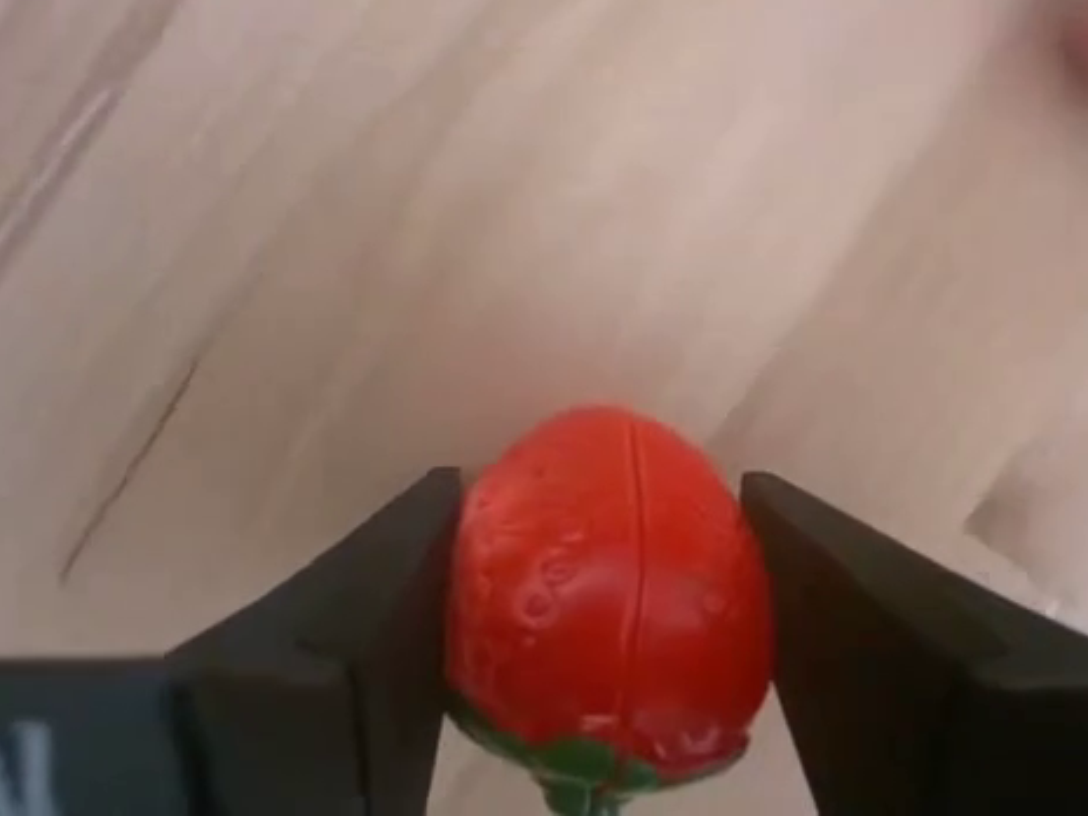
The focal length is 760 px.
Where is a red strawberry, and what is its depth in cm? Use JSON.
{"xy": [610, 648], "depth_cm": 7.9}
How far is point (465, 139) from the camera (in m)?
0.10
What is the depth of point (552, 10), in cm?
10.4
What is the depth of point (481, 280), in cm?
11.0
